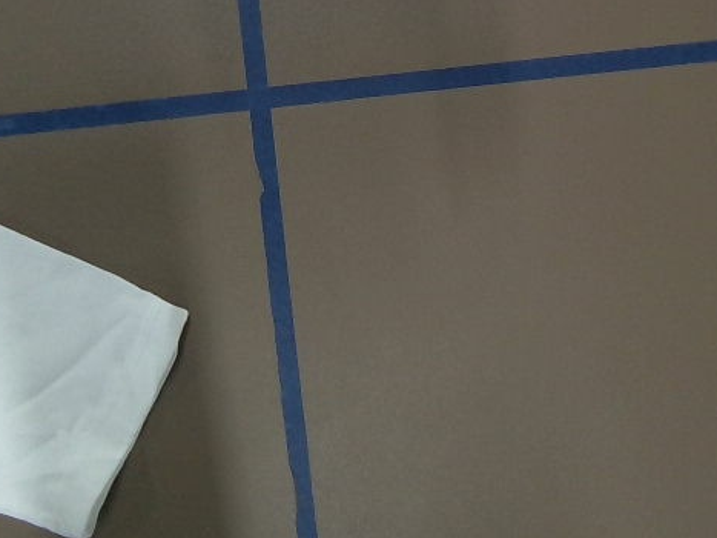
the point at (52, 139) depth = 32.8 centimetres
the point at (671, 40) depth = 33.6 centimetres
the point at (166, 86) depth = 32.7 centimetres
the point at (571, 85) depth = 33.6 centimetres
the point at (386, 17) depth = 32.9 centimetres
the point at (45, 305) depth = 33.5 centimetres
